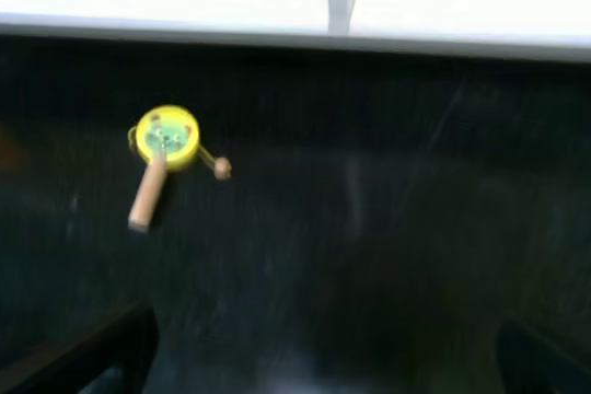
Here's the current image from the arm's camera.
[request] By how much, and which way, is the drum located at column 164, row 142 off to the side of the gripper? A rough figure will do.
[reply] Left 5 inches
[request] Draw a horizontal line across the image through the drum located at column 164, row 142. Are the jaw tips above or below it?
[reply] Below
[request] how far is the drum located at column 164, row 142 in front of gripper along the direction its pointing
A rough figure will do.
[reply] 8 inches
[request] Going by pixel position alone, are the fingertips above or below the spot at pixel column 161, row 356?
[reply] Above
